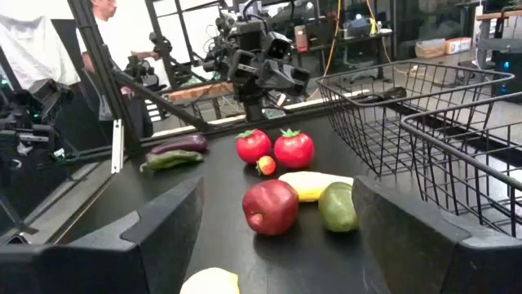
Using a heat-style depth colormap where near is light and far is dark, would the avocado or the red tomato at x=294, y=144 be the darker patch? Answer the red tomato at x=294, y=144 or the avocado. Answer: the red tomato
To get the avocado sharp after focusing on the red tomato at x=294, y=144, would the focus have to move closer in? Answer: yes
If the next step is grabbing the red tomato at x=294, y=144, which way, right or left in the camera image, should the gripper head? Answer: right
